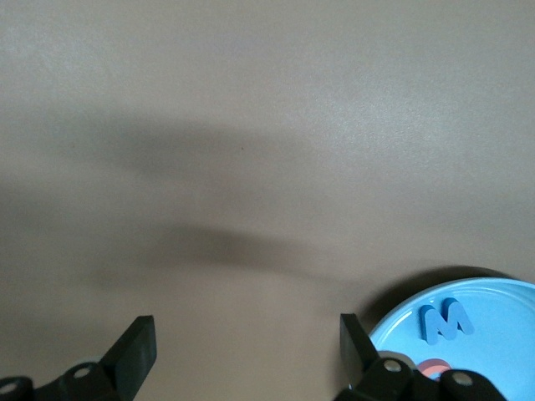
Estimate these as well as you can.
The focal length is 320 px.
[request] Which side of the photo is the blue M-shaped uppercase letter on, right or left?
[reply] right
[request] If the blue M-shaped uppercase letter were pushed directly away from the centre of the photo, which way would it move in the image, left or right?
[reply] right
